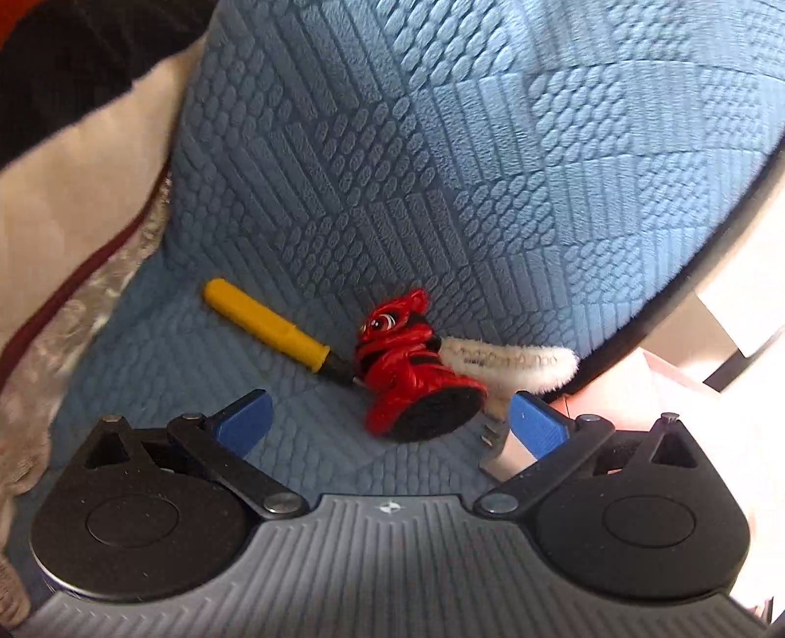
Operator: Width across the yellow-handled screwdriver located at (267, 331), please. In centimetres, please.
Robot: 2.0 cm
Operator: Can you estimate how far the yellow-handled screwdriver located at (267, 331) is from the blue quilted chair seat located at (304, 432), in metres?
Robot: 0.068 m
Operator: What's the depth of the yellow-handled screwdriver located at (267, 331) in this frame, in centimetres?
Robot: 22.7 cm
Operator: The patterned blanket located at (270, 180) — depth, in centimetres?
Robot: 19.4 cm
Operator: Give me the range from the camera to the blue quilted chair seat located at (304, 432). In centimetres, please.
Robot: 21.2 cm
